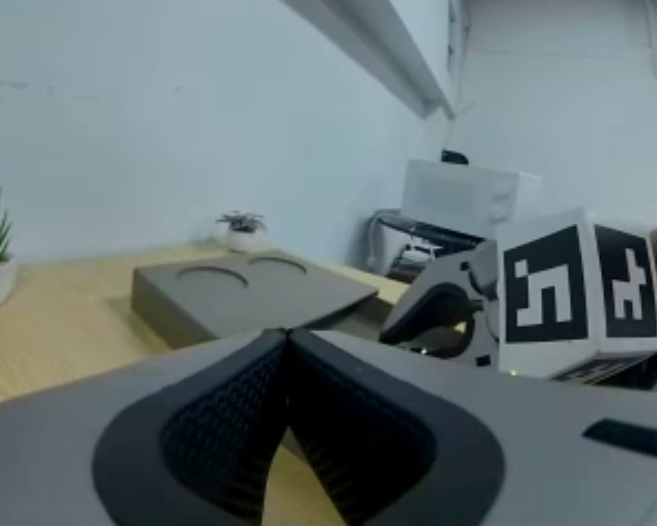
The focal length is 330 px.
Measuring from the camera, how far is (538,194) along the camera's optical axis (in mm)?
1224

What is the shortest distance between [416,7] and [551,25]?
2.336 m

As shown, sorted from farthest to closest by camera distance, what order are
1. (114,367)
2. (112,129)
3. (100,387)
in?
1. (112,129)
2. (114,367)
3. (100,387)

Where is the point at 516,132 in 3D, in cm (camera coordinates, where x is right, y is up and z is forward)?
(175.2, 109.4, 273.8)

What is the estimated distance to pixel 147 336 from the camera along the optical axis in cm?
32.2

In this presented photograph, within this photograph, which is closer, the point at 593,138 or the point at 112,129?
the point at 112,129

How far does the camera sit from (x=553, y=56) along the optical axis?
242.8 centimetres

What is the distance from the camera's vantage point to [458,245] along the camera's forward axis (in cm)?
116.4

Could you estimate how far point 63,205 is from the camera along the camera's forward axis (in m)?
0.393

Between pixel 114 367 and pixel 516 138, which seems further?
pixel 516 138

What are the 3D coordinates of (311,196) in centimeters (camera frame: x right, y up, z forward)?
(-5.2, 21.0, 106.2)

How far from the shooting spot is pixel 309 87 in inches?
34.60

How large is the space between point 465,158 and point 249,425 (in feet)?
10.725

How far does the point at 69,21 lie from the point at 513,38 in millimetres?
3585

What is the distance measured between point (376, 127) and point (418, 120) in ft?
3.124

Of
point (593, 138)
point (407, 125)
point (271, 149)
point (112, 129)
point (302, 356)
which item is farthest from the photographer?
point (593, 138)

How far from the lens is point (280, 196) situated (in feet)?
2.955

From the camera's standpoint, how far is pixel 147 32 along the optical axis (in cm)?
40.2

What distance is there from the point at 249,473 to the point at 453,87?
3159 millimetres

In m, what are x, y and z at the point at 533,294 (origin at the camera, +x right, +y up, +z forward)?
(0.105, -0.020, 0.167)

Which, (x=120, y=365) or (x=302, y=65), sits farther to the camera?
(x=302, y=65)

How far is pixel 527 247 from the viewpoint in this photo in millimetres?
175

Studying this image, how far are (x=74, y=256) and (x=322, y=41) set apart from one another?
0.897 metres
